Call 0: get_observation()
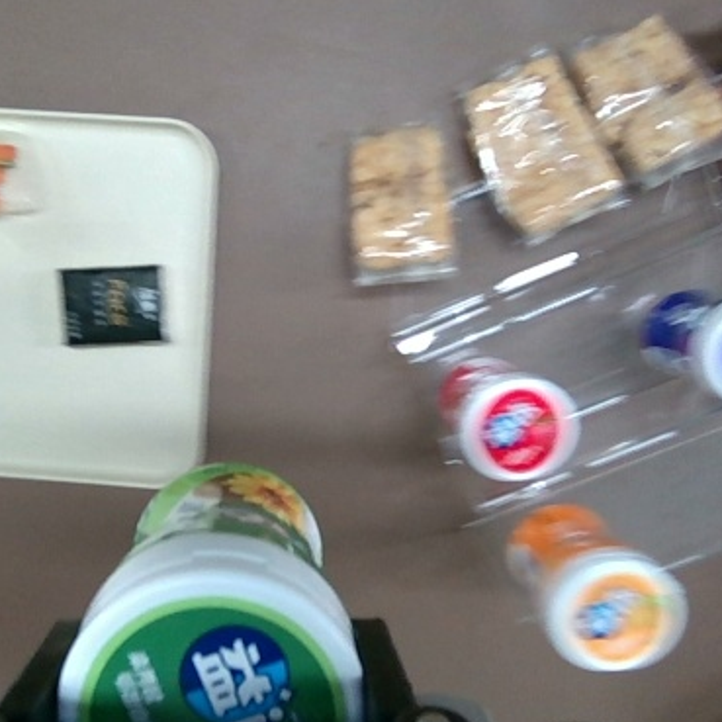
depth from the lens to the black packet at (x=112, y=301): 52.2 centimetres
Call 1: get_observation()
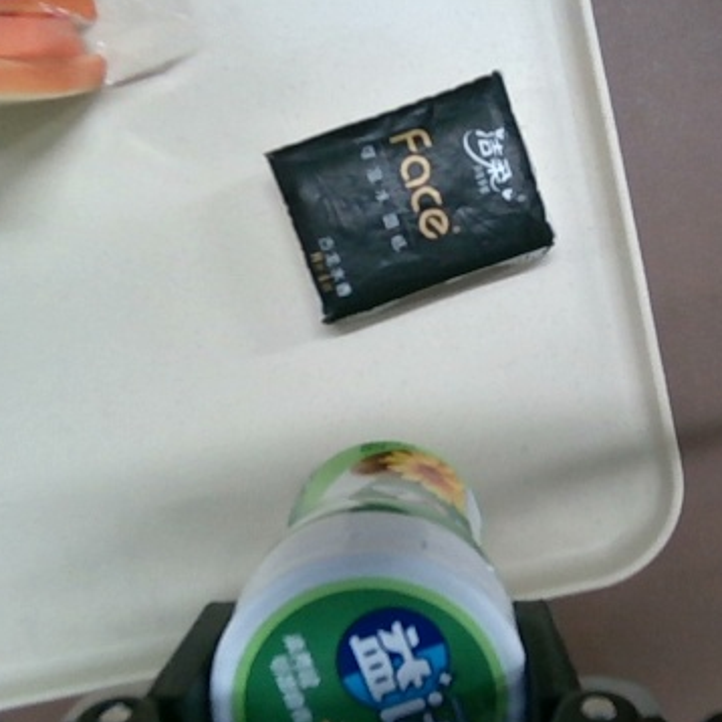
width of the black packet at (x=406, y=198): 7.2 centimetres
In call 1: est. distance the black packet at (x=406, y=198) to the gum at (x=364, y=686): 14.2 centimetres
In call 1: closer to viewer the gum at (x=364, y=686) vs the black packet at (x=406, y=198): The gum
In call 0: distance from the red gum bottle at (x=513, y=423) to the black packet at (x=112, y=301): 28.2 centimetres
